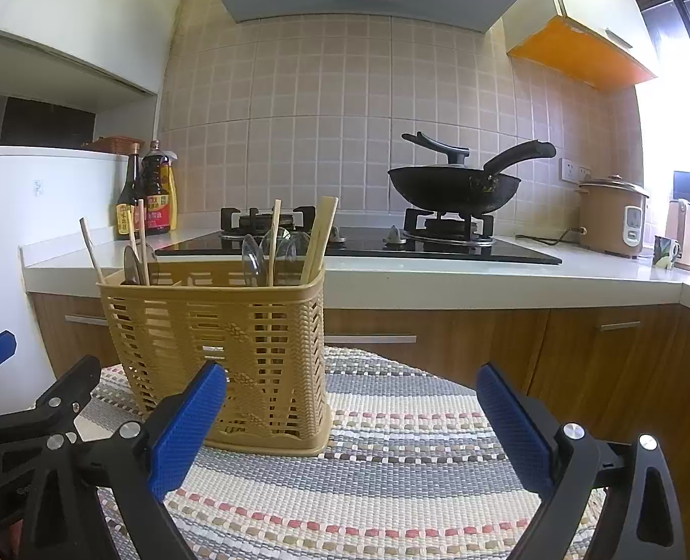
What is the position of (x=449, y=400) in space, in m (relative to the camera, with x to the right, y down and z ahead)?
(0.104, 0.121, 0.283)

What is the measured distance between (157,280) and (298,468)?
0.21m

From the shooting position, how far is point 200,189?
917 millimetres

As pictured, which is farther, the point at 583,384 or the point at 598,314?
the point at 583,384

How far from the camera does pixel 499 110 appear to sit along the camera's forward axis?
2.770 feet

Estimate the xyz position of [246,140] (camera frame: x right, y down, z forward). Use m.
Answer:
(-0.316, -0.445, 0.879)

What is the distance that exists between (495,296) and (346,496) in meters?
0.31

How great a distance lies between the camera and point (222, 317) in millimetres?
185

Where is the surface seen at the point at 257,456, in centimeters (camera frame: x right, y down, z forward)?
(-7.3, 14.4, 21.7)

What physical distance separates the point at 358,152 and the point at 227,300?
2.715ft

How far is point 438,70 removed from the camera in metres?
0.81

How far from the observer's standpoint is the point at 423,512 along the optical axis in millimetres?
163

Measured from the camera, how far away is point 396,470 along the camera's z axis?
203 millimetres

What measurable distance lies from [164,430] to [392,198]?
0.93 meters

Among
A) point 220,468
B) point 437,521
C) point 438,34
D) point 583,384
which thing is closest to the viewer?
point 437,521

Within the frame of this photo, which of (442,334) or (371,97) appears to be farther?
(371,97)

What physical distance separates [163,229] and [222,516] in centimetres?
86.2

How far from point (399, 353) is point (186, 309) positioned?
0.30 metres

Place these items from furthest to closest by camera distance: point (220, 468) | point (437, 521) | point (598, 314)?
point (598, 314) → point (220, 468) → point (437, 521)

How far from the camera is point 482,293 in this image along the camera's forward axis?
37.8 centimetres

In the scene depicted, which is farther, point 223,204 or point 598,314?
point 223,204

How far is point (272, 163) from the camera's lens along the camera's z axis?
2.956 ft

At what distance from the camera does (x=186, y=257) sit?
17.75 inches
